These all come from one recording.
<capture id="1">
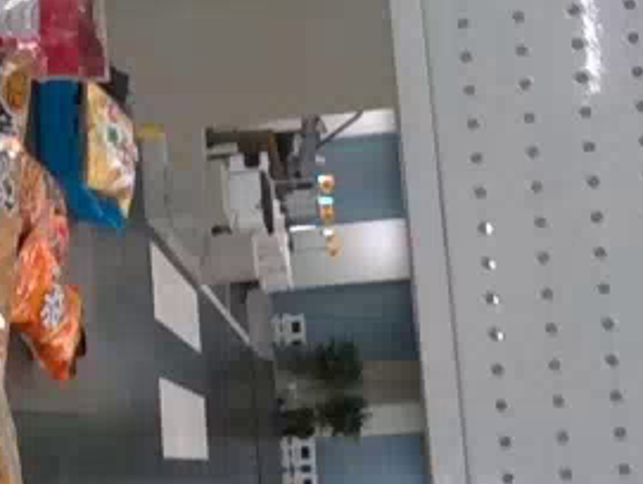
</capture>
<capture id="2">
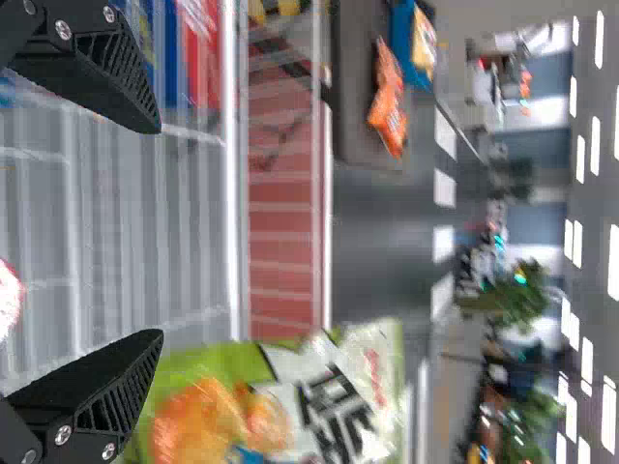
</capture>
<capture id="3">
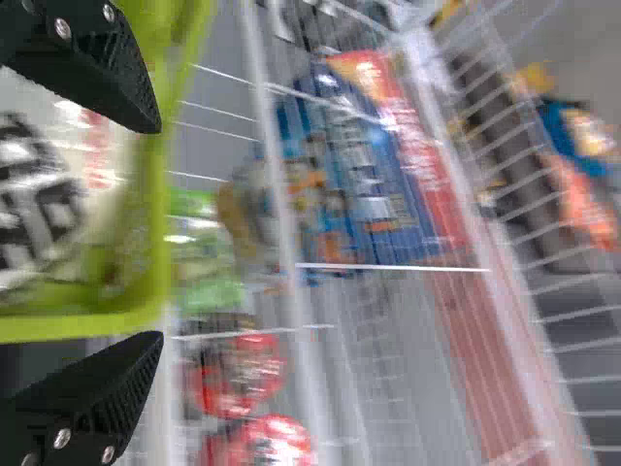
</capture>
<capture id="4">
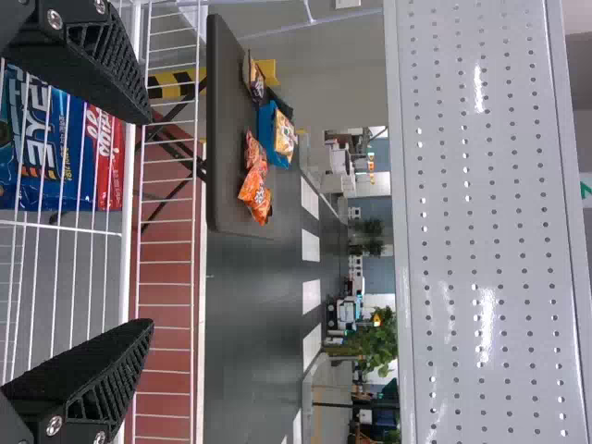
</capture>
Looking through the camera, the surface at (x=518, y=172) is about 15 inches away.
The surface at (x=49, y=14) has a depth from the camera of 3 inches.
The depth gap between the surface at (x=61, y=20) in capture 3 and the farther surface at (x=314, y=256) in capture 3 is 14 inches.
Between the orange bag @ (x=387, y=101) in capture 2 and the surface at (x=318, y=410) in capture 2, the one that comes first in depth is the surface at (x=318, y=410) in capture 2.
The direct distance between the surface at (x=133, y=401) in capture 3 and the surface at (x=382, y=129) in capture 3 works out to 15 inches.
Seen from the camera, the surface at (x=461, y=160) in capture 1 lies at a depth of 17 inches.
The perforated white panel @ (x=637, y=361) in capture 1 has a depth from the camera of 16 inches.
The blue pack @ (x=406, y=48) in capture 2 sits 53 inches from the camera.
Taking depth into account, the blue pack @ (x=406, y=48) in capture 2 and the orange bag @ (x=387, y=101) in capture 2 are 12 inches apart.
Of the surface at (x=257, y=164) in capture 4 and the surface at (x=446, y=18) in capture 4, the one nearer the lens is the surface at (x=446, y=18) in capture 4.
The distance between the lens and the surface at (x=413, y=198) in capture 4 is 16 inches.
